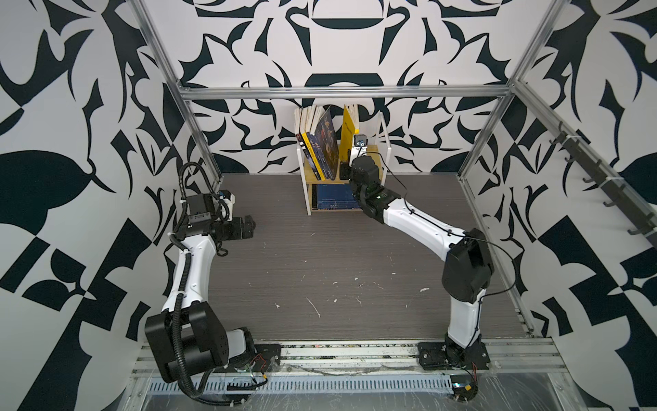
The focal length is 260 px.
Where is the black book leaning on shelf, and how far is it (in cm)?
(305, 149), 82.5 cm
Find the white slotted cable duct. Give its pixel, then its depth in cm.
(265, 384), 71.2 cm
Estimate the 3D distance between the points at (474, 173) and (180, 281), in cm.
124.0
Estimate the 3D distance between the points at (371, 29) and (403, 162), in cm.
60.2
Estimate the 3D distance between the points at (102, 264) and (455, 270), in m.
0.815
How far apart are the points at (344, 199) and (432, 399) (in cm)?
67.5
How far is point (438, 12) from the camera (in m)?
0.786
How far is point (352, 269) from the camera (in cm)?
94.1
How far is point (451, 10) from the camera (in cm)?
77.6
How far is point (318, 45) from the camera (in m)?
0.848
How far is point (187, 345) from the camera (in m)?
0.428
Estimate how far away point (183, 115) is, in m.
1.012
